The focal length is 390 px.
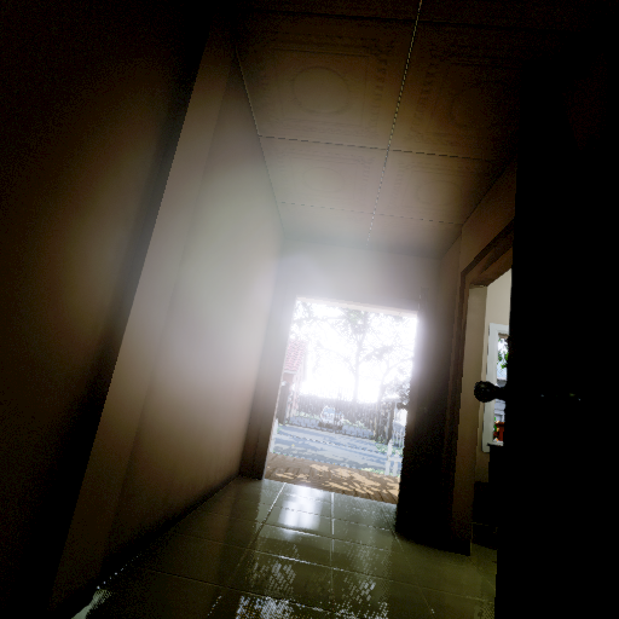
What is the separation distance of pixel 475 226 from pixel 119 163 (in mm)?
2907

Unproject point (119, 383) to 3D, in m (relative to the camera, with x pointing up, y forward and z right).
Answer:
(-0.29, 1.48, -0.73)

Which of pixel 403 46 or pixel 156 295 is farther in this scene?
pixel 403 46

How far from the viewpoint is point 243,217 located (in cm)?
293

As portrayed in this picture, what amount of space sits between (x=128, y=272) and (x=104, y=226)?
235 millimetres

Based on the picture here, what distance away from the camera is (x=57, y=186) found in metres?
1.10

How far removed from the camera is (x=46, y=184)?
1060 mm

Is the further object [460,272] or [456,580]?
[460,272]

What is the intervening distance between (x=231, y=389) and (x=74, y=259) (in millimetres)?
2289

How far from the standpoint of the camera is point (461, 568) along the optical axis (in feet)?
8.54

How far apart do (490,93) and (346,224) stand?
6.73 feet

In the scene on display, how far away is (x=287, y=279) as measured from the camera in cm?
470

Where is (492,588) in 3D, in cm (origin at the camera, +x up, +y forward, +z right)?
(-170, 238, 111)

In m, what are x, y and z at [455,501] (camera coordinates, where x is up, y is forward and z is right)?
(-1.47, 2.98, 1.12)

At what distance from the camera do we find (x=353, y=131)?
276cm

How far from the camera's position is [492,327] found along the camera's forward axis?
14.5ft

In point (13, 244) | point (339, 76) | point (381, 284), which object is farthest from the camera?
point (381, 284)

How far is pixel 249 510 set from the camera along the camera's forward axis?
303 cm

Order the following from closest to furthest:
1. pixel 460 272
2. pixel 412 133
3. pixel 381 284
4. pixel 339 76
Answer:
pixel 339 76 < pixel 412 133 < pixel 460 272 < pixel 381 284

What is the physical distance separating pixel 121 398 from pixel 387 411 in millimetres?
26301

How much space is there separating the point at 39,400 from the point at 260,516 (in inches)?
88.4

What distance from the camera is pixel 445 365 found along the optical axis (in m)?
3.78
